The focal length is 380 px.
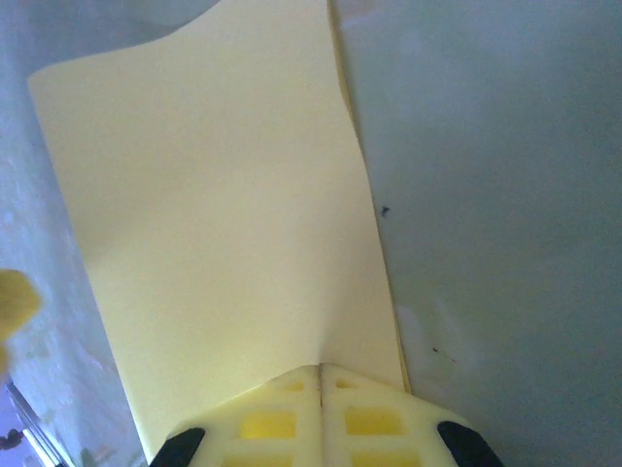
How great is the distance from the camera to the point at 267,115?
81mm

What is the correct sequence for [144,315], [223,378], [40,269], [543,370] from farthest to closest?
1. [40,269]
2. [144,315]
3. [223,378]
4. [543,370]

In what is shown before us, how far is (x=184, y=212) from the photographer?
0.110m

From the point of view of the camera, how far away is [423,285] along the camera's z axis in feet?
0.229

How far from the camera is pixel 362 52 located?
64mm

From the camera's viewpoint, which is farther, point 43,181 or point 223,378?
point 43,181

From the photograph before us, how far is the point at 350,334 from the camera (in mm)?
85

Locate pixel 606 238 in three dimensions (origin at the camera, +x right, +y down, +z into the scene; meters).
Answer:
(0.039, 0.001, 0.050)

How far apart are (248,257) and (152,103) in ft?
0.169

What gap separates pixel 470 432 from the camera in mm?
61

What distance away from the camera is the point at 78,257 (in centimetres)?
18.8

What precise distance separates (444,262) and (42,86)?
17.1 cm

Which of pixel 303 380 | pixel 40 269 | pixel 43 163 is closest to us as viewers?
pixel 303 380

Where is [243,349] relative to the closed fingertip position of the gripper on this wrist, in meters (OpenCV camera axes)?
(-0.023, -0.002, 0.019)

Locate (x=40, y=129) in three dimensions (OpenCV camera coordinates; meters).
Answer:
(-0.124, -0.047, 0.170)

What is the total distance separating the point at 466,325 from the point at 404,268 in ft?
0.048

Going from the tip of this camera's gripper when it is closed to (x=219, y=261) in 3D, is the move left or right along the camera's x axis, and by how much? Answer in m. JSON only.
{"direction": "left", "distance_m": 0.028}

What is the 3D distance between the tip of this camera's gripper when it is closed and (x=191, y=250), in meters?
0.053

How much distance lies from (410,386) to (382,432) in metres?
0.011

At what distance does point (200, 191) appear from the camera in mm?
102

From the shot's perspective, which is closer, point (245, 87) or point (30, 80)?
point (245, 87)

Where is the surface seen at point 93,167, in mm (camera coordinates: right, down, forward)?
(-82, -25, 140)

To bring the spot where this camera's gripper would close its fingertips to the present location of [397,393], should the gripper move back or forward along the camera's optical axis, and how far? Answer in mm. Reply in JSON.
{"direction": "back", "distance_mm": 19}

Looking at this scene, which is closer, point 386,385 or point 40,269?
point 386,385

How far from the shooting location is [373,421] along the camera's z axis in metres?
0.072

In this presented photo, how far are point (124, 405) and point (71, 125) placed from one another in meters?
0.155
